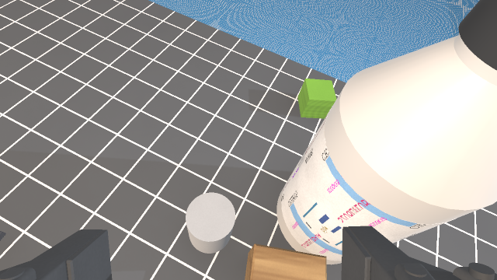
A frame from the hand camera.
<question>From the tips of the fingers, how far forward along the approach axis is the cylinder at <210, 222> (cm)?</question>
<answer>6.1 centimetres</answer>
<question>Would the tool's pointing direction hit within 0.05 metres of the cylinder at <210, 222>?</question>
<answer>Yep</answer>
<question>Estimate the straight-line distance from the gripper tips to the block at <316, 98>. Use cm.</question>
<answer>17.3 centimetres</answer>
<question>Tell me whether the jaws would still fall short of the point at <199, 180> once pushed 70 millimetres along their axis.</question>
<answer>Yep</answer>
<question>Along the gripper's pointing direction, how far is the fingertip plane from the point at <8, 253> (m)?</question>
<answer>0.064 metres</answer>
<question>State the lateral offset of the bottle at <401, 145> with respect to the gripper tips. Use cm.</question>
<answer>Right: 5.8 centimetres</answer>
